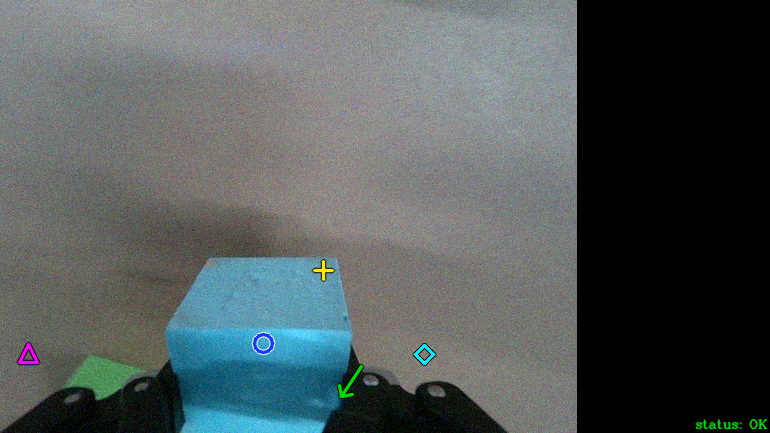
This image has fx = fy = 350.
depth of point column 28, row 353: 0.29 m
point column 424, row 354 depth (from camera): 0.27 m
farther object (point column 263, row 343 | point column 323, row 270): Point column 323, row 270
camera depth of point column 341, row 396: 0.11 m
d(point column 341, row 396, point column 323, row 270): 0.05 m
